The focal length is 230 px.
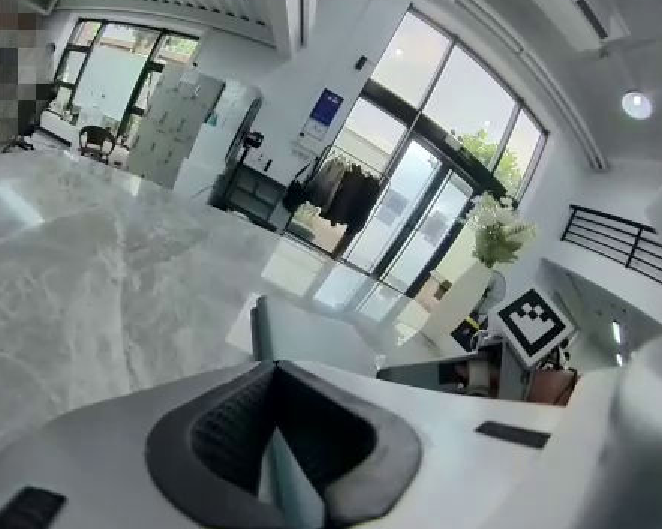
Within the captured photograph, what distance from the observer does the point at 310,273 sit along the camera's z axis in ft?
1.532

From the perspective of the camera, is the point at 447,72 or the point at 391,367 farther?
the point at 447,72

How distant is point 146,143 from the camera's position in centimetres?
205.9

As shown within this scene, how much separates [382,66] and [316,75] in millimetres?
1076

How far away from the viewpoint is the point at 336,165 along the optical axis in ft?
9.624

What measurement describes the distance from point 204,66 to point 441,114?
363.8 cm

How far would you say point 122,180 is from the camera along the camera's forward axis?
0.997 ft

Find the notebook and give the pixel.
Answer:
[310,339]

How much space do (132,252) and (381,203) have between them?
367.9 cm

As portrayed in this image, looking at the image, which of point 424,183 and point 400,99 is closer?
point 400,99

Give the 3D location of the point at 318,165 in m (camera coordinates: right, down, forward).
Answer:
(-0.136, -1.359, 2.982)

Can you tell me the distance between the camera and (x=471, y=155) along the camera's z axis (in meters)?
3.469

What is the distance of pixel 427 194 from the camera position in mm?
3645

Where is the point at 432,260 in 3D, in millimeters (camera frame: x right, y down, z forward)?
(1807, -69, 4074)

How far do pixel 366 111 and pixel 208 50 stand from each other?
2.455m

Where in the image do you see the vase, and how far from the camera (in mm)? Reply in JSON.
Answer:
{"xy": [475, 282], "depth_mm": 524}

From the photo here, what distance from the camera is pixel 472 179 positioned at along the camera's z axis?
11.939 feet

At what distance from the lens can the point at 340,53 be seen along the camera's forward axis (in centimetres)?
247.3

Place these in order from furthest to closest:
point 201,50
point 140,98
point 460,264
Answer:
point 460,264 > point 140,98 > point 201,50
